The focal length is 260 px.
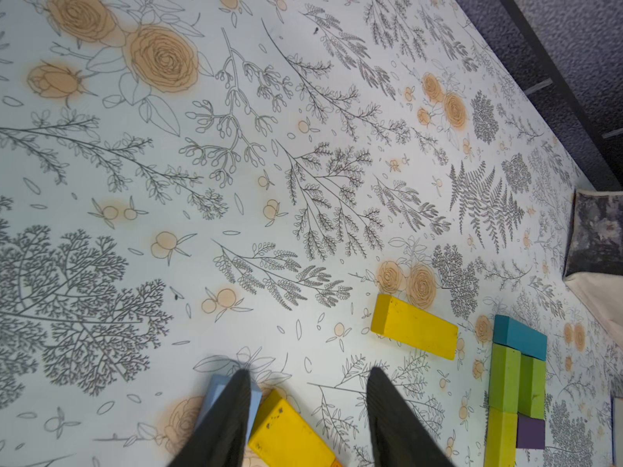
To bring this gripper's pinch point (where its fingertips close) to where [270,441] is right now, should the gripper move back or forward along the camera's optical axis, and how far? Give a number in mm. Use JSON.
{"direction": "forward", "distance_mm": 61}

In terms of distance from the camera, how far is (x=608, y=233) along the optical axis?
15.65 inches

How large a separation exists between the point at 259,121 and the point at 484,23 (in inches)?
15.19

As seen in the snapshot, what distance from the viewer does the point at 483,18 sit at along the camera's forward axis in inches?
14.26

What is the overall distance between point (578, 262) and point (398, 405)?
0.493m

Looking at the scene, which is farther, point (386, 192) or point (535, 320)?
point (535, 320)

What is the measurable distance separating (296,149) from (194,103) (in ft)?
0.239

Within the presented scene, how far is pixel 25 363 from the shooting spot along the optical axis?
118 mm

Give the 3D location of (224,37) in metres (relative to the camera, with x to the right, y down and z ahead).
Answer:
(-0.059, -0.124, 0.176)

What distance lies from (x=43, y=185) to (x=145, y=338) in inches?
3.46

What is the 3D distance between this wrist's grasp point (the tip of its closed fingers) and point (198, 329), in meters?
0.088

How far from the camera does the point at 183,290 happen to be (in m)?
0.152

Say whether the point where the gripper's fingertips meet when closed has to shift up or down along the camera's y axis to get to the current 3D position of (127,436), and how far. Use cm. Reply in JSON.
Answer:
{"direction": "down", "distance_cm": 4.8}

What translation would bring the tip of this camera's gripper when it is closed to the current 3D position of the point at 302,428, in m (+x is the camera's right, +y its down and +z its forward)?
(-0.004, 0.065, 0.071)

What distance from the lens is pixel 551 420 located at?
349mm

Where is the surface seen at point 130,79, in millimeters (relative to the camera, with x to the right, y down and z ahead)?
(-104, -83, 147)

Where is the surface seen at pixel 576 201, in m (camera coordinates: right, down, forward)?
(0.429, -0.050, 0.437)

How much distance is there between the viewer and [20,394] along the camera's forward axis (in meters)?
0.116

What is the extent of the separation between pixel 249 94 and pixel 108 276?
0.448ft

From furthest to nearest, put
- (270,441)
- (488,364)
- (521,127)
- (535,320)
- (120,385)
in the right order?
(521,127) > (535,320) > (488,364) > (270,441) > (120,385)

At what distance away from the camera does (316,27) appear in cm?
21.5

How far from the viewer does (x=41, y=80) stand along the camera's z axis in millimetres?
128

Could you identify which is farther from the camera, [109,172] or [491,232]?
[491,232]

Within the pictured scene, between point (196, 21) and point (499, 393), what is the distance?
16.08 inches

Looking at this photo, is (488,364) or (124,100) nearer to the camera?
(124,100)

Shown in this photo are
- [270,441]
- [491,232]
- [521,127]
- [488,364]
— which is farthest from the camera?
[521,127]

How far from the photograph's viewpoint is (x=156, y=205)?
0.149m
